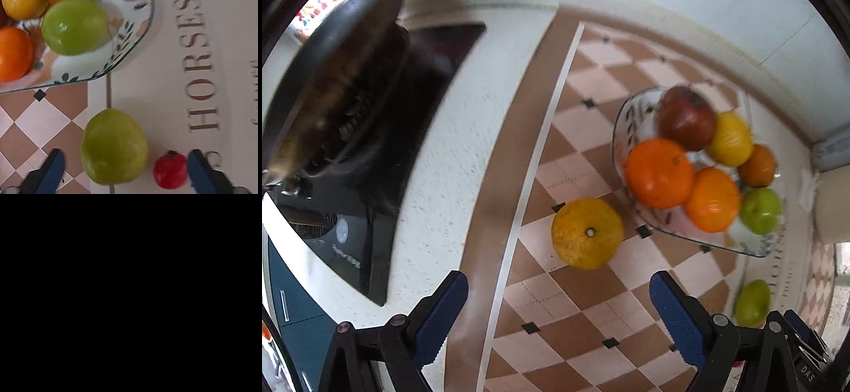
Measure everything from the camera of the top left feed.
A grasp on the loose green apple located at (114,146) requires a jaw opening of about 2 inches.
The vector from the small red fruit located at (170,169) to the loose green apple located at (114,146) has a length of 2 inches.
